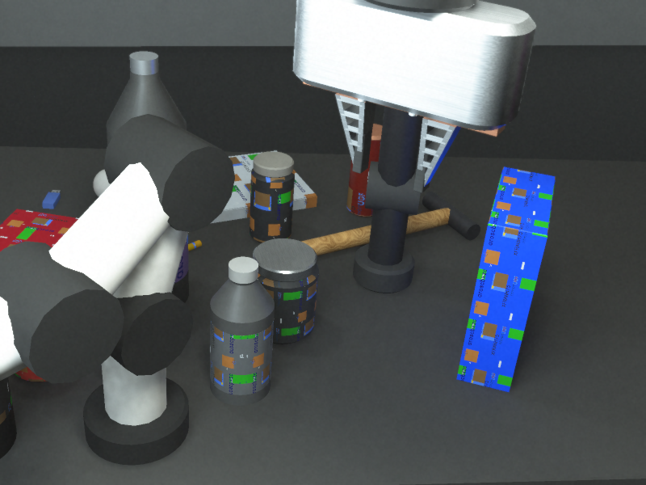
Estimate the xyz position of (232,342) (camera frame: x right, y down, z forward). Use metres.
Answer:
(-0.092, 0.101, 0.845)

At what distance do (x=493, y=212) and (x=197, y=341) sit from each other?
37.4cm

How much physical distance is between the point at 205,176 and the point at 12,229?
53.7 cm

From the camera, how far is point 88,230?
0.648 metres

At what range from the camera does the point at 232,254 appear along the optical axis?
1.144 meters

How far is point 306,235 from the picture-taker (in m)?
1.201

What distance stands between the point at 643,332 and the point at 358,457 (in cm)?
44.4

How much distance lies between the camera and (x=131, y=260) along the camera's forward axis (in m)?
0.663

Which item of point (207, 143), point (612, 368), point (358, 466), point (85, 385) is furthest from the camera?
point (612, 368)

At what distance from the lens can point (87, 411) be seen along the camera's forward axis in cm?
81.5

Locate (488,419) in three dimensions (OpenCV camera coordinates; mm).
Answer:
(180, 191, 899)

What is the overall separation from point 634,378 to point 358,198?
467mm

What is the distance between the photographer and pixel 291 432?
2.820 feet

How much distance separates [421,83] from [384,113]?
50.5 cm

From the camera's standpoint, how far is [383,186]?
1020 millimetres

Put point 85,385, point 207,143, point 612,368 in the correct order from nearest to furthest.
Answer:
1. point 207,143
2. point 85,385
3. point 612,368

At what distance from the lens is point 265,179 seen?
1116 mm

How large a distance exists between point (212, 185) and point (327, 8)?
270 mm

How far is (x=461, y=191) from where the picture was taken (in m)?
1.355

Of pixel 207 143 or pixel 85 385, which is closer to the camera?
pixel 207 143

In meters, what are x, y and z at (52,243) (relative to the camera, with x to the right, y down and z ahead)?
(-0.362, 0.002, 1.110)

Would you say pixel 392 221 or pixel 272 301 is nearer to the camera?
pixel 272 301

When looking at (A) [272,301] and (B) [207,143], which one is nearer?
(B) [207,143]
